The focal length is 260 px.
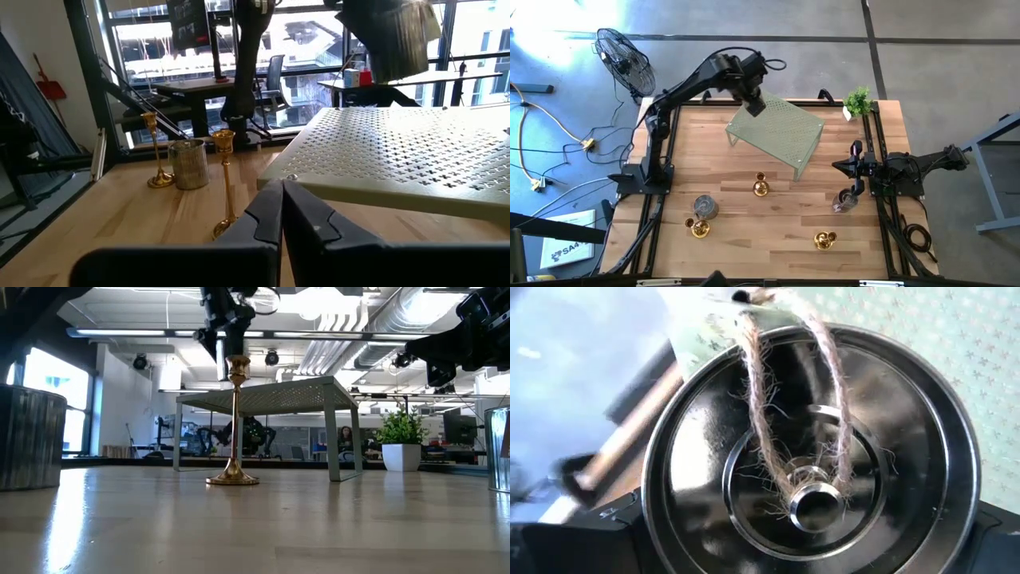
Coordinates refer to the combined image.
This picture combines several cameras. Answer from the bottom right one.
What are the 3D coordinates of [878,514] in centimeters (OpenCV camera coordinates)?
(3.5, 2.6, 8.0)

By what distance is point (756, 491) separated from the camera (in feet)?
0.256

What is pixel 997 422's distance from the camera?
33.2 centimetres

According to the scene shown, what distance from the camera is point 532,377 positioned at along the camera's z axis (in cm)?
38.3

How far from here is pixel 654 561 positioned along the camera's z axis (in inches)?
2.62

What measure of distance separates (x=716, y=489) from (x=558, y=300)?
0.475 metres

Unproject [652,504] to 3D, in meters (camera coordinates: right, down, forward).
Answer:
(-0.030, 0.019, 0.068)

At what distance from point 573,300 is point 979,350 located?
57.8 cm

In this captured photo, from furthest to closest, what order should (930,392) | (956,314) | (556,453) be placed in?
(556,453), (956,314), (930,392)

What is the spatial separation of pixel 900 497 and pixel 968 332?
375 millimetres

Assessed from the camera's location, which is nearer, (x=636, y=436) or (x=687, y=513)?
(x=687, y=513)

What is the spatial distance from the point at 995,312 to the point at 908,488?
40.3 centimetres

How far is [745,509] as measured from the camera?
0.078 metres

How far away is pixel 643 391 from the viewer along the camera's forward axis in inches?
14.85

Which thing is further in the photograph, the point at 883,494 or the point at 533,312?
the point at 533,312

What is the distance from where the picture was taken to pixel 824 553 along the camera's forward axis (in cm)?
7.9

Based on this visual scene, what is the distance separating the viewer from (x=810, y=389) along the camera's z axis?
0.249 ft
